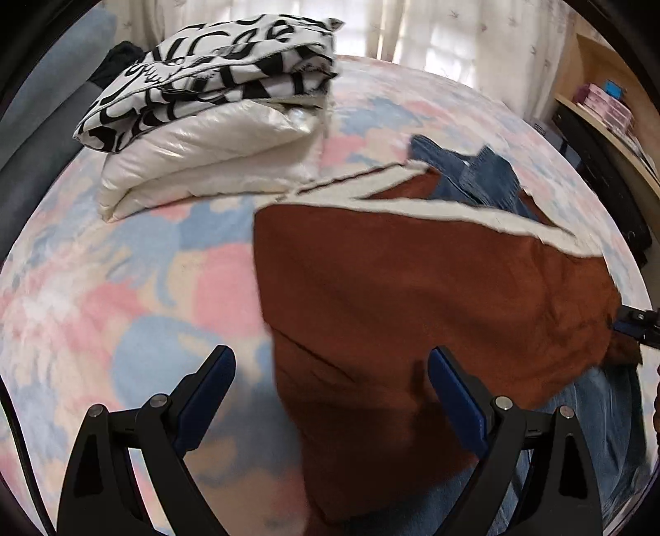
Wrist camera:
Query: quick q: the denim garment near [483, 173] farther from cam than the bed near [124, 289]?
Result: yes
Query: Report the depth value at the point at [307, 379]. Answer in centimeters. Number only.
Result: 14
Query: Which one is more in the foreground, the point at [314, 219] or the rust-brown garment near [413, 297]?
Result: rust-brown garment near [413, 297]
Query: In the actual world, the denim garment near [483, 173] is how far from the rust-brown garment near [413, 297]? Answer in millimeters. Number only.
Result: 267
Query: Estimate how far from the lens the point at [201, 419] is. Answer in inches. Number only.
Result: 3
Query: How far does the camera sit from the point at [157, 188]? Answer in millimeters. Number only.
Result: 215
